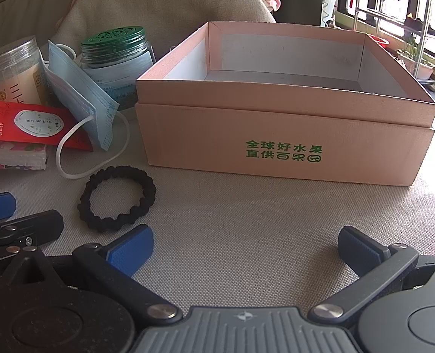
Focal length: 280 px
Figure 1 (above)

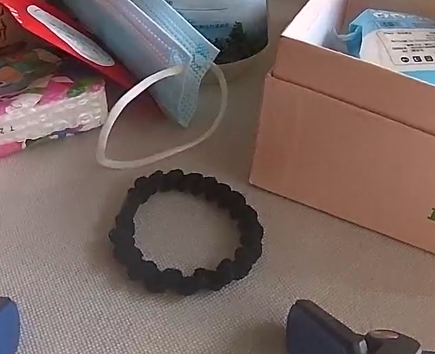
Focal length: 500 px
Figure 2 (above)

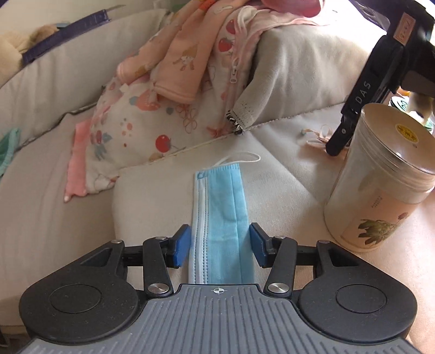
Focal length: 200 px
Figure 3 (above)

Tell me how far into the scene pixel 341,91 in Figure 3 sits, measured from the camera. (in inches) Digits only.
10.8
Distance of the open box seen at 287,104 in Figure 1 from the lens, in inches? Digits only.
6.1
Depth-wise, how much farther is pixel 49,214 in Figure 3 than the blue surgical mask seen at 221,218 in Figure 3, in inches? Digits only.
4.8
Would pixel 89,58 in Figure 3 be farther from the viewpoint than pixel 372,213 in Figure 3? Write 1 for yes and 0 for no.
1
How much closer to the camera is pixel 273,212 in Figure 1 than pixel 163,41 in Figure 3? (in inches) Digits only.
5.6
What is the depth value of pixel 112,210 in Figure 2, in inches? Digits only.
7.6
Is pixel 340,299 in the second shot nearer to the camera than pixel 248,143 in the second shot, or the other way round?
pixel 340,299 in the second shot
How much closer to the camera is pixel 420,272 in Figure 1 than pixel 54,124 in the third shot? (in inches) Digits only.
18.4
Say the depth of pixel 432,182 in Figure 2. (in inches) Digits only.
6.8
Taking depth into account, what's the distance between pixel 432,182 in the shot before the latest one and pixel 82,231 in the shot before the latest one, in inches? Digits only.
5.1
